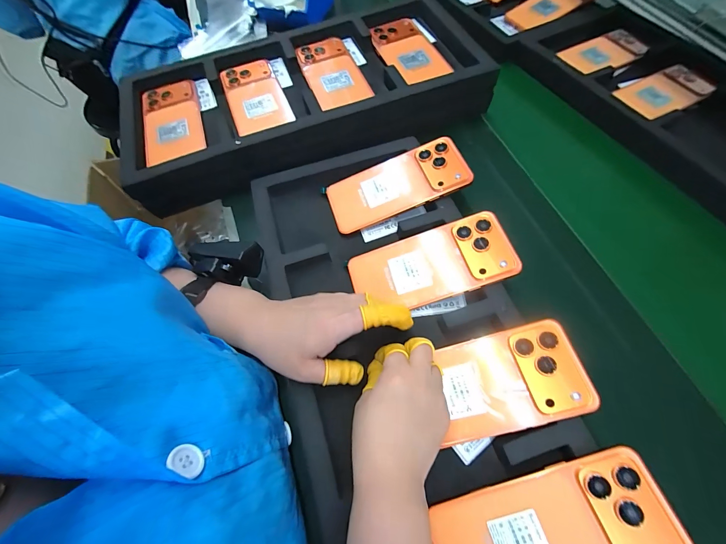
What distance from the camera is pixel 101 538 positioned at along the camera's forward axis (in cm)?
14.1

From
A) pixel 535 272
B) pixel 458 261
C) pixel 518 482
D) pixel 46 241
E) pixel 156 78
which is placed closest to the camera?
pixel 46 241

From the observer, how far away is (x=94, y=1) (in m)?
0.698

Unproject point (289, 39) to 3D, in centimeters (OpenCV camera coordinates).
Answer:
(-11.1, -35.3, 47.1)

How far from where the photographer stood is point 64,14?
70.8 cm

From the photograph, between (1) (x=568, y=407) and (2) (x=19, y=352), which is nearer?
(2) (x=19, y=352)

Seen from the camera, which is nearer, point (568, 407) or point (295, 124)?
point (568, 407)

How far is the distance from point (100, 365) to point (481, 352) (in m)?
0.270

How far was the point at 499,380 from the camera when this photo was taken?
263mm

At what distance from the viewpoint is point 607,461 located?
0.227 meters

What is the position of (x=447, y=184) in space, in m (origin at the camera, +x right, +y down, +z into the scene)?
(0.096, -0.099, 0.353)

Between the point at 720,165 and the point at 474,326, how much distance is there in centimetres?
39.3

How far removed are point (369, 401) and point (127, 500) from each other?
144 mm

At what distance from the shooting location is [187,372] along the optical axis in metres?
0.200

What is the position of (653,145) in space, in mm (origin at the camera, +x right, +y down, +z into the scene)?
(391, -170, 418)

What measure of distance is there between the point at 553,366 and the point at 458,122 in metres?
0.346

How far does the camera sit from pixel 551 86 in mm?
491

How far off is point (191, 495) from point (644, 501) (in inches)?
11.40

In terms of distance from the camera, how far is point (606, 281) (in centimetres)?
34.2

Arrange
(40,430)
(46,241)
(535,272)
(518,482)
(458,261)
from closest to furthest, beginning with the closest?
(40,430) < (46,241) < (518,482) < (458,261) < (535,272)

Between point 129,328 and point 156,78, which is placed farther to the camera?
point 156,78

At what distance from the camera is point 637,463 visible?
22.1 centimetres

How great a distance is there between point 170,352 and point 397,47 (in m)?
0.504
